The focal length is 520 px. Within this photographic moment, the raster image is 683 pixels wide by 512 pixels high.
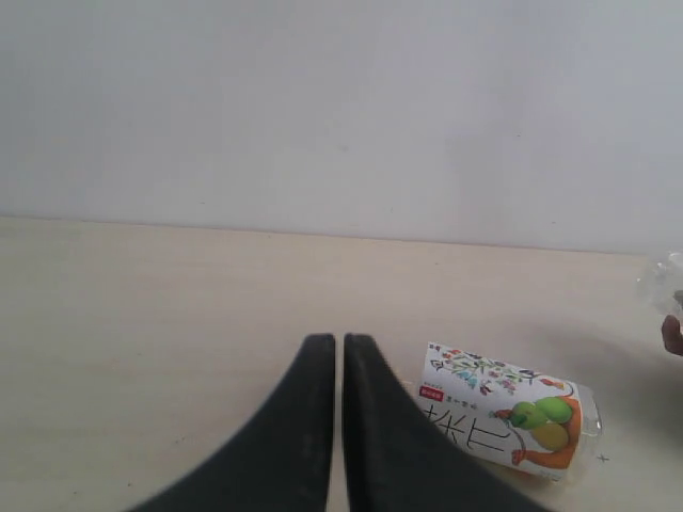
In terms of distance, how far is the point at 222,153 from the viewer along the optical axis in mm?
639

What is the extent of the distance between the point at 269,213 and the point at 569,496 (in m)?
0.454

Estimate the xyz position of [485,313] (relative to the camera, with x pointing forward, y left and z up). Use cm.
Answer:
(58.6, -16.2, -9.0)

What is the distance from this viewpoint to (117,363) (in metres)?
0.434

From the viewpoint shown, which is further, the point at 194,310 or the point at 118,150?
the point at 118,150

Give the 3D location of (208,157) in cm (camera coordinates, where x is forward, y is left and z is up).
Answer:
(64.0, 15.9, 9.1)

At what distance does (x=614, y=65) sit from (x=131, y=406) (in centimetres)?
63.4

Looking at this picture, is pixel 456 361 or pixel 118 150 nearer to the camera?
pixel 456 361

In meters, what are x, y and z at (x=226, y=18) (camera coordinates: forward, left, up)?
(0.565, 0.120, 0.228)

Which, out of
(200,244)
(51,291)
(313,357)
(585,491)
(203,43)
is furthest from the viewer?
(200,244)

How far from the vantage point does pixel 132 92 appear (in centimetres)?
59.4

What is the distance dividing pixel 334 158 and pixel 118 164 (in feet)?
0.850

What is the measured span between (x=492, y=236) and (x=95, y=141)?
1.727ft

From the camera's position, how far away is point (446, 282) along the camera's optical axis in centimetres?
64.0

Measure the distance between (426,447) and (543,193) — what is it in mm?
698

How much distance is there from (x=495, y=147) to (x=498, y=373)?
0.367 metres

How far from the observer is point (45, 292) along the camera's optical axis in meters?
0.512

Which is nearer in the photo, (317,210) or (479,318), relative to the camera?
(479,318)

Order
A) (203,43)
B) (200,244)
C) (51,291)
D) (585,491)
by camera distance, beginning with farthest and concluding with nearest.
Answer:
1. (200,244)
2. (203,43)
3. (51,291)
4. (585,491)

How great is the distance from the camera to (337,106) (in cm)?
62.5

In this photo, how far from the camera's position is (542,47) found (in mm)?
617

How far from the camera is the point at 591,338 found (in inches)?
22.39

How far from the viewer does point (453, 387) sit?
0.373 m
